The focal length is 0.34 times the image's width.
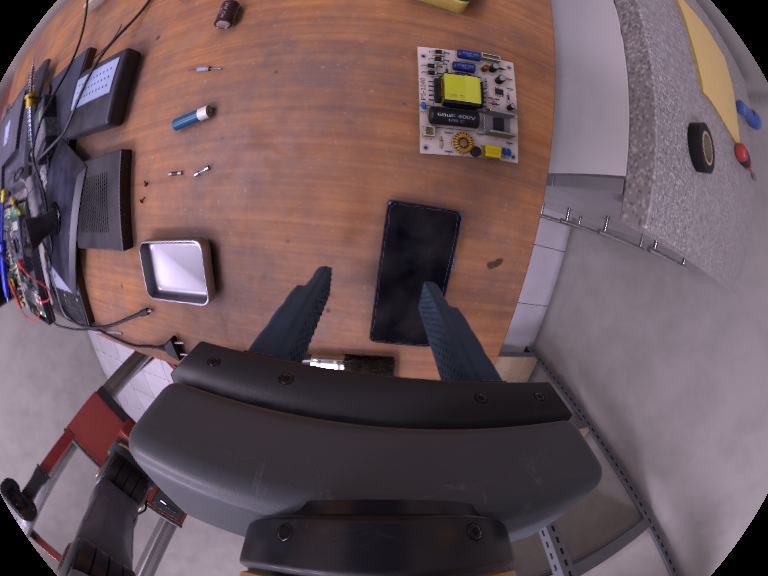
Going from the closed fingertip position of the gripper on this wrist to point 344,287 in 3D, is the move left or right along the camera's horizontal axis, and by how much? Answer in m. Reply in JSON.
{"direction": "left", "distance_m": 0.034}

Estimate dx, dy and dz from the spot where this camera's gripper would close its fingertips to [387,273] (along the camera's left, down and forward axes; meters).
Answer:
(-0.009, -0.014, 0.040)

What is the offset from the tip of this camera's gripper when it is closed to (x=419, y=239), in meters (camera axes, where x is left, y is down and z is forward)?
(-0.039, -0.045, 0.028)

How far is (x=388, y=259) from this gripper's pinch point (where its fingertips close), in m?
0.045

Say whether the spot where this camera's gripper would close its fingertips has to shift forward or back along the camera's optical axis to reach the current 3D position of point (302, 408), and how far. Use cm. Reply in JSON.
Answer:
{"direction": "back", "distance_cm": 14.9}

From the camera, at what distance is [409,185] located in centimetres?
22.7

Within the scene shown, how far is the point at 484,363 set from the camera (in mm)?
109

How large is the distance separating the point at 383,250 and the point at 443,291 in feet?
0.238

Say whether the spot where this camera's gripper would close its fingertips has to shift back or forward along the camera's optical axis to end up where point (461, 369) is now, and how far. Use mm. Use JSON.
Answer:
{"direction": "back", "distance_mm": 100}

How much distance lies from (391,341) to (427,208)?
14.1 centimetres

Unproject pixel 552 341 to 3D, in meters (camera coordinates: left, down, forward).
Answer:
(-0.824, 0.262, 1.085)

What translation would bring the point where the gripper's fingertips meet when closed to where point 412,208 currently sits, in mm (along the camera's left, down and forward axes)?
(-31, -71, 18)

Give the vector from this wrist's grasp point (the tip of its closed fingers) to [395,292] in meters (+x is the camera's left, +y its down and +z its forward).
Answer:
(-0.017, 0.004, 0.047)

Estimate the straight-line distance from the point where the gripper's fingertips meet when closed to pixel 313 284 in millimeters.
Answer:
61

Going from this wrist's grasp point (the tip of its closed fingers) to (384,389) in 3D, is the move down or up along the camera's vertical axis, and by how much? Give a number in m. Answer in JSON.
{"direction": "down", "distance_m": 0.029}

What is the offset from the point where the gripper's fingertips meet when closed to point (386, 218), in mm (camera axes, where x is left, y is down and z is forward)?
(-8, -62, 21)

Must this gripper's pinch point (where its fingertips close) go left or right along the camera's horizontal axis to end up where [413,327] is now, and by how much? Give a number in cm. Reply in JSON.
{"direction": "right", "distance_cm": 3.7}

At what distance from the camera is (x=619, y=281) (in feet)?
2.318

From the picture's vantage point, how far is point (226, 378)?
2.42 inches

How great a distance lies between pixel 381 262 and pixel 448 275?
0.066 metres
